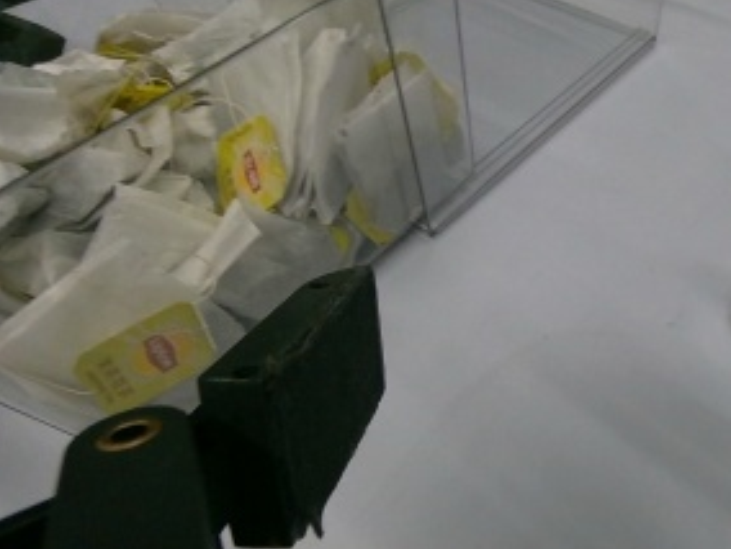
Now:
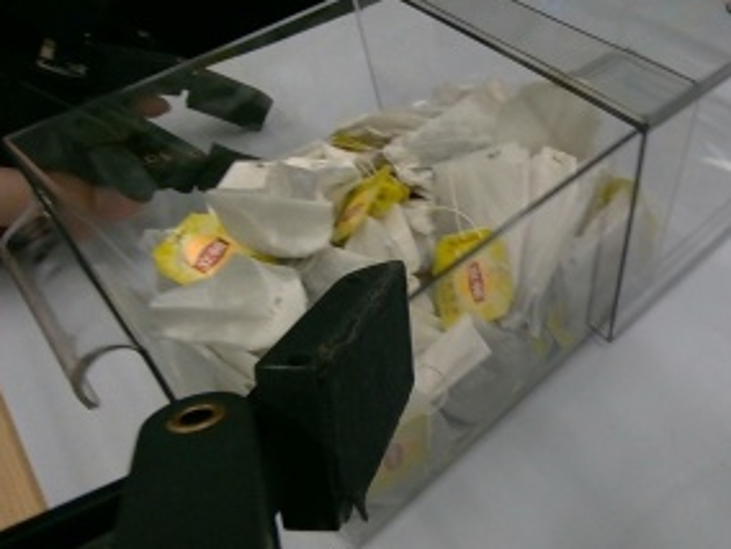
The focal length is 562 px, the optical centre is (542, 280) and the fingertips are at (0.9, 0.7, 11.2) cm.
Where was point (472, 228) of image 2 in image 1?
[246, 118]
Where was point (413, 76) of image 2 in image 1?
out of view
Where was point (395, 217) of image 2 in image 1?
[161, 118]
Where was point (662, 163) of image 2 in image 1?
[432, 27]
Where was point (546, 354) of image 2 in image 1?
[355, 249]
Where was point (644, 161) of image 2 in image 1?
[387, 10]
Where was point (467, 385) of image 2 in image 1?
[253, 279]
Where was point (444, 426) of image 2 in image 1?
[228, 323]
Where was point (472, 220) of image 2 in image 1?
[246, 110]
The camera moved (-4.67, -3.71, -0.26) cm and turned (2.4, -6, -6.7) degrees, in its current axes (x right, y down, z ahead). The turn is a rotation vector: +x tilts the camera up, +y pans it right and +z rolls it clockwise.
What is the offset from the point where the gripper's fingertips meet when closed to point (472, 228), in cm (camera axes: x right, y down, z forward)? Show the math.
Same point in image 1: (246, 118)
Lens distortion: small
With the camera's turn undone = (246, 118) rotated by (-2.4, 6, 6.7) degrees = (338, 122)
Disparity in x = 338 − 472 = -134 px
Pixels from centre = 338 − 542 = -204 px
Depth = (focal length × move right − pixels from centre × move ahead) ÷ disparity = (562 × (-4.67) − (-204) × (-0.26)) ÷ (-134) = (-2624.54 − 53.04) ÷ (-134) = -2677.58 ÷ (-134) = 20.0 cm
Right of the camera = (x − centre x) × depth ÷ focal length = (472 − 542) × 20.0 ÷ 562 = -2.5 cm
Down from the camera = (y − centre y) × depth ÷ focal length = (228 − 280) × 20.0 ÷ 562 = -1.9 cm
Offset = (right, down, depth) − fingertips = (-2.5, -1.9, 20.0) − (0.9, 0.7, 11.2) = (-3.4, -2.6, 8.8) cm
If I closed now, would that point be between the fingertips? no
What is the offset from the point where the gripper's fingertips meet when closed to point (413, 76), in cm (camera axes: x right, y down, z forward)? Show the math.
Same point in image 1: out of view, so can't triangulate
Estimated depth ≈ 24.8 cm
Right of the camera = (x − centre x) × depth ÷ focal length = (413 − 542) × 24.8 ÷ 562 = -5.7 cm
Down from the camera = (y − centre y) × depth ÷ focal length = (76 − 280) × 24.8 ÷ 562 = -9.0 cm
Offset = (right, down, depth) − fingertips = (-5.7, -9.0, 24.8) − (0.9, 0.7, 11.2) = (-6.6, -9.7, 13.6) cm
If I closed now, would that point be between the fingertips? no
